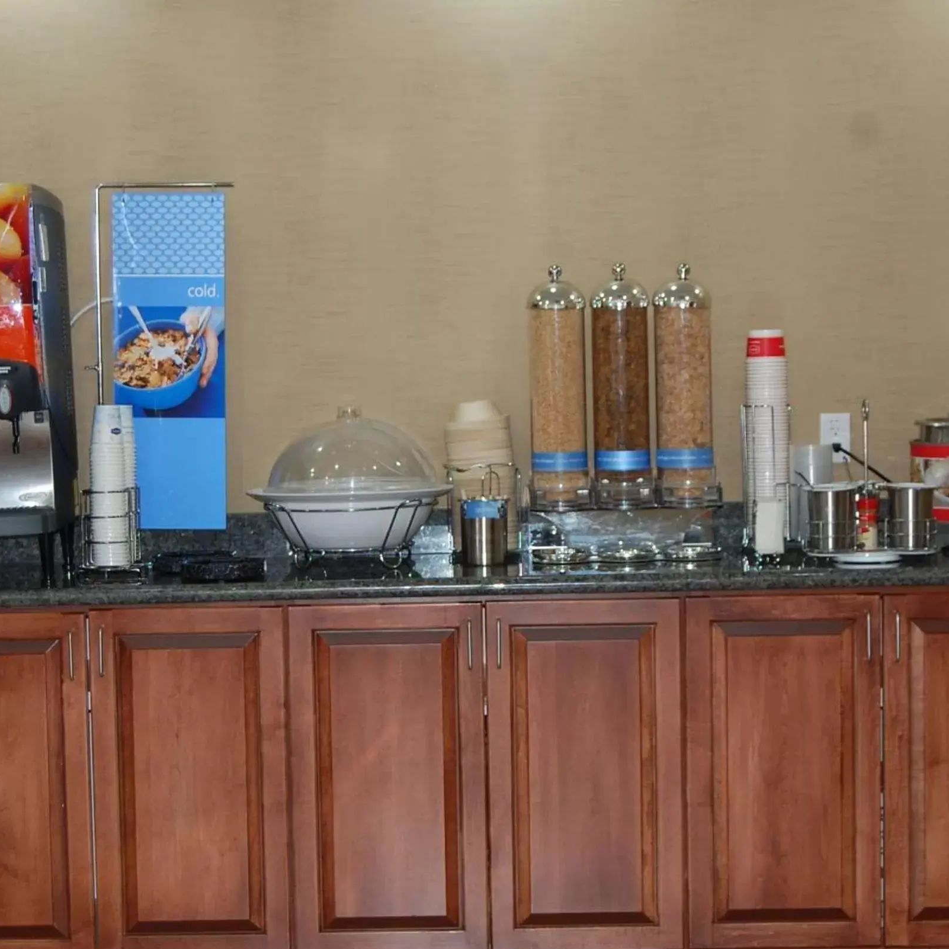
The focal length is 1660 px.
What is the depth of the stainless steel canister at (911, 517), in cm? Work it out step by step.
Edge pixels: (907, 482), (907, 553)
True span ≈ 15.1 cm
Apparent span = 553 − 482 = 71 px
Distance = focal length × true span / apparent span = 1660 × 15.1 / 71 = 353.0 cm
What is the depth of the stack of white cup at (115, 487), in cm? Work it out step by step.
Edge pixels: (112, 405), (111, 571)
True span ≈ 36.0 cm
Apparent span = √((112 − 111)² + (571 − 405)²) = 166 px
Distance = focal length × true span / apparent span = 1660 × 36.0 / 166 = 360.0 cm
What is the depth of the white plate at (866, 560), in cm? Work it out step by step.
Edge pixels: (832, 559), (901, 558)
True span ≈ 14.5 cm
Apparent span = √((901 − 832)² + (559 − 558)²) = 69 px
Distance = focal length × true span / apparent span = 1660 × 14.5 / 69 = 348.8 cm
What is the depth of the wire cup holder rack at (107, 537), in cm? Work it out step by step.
Edge pixels: (109, 491), (109, 576)
True span ≈ 18.3 cm
Apparent span = 576 − 491 = 85 px
Distance = focal length × true span / apparent span = 1660 × 18.3 / 85 = 357.4 cm
